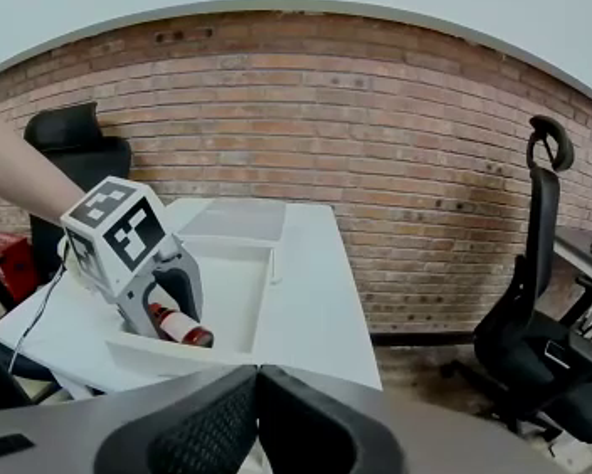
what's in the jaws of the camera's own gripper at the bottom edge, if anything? nothing visible
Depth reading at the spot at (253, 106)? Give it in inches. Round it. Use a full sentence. From the viewpoint of this photo, the spot at (253, 106) is 34 inches away.
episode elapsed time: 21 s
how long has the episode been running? 21 s
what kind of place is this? It's an indoor room with a brick wall, white table and black office chairs.
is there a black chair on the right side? Yes, there's a black office chair on the right.
